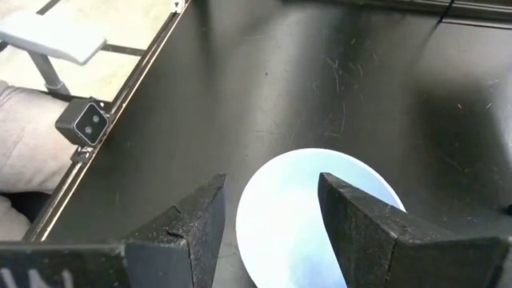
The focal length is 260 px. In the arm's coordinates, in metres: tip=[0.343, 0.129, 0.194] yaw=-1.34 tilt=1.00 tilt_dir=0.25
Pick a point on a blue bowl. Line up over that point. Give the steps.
Blue bowl: pixel (315, 220)
Going straight down, the gripper lands at: (270, 273)
Error right in the image ≈ 0.052 m
Error up in the image ≈ 0.057 m
Image right, in the arm's axes = (cos(yaw), sin(yaw)) = (cos(-1.34), sin(-1.34)) = (0.229, -0.973)
Image up, in the arm's axes = (-sin(yaw), cos(yaw)) = (0.973, 0.229)
Move = error right × image right + error up × image up = 0.052 × (0.229, -0.973) + 0.057 × (0.973, 0.229) = (0.067, -0.038) m
Goal = tip + move = (0.343, 0.129) + (0.067, -0.038) = (0.410, 0.091) m
Distance to move = √(0.067² + (-0.038)²) = 0.077 m
Lined up to begin with (within 0.02 m)? 0.077 ≥ 0.02, so no
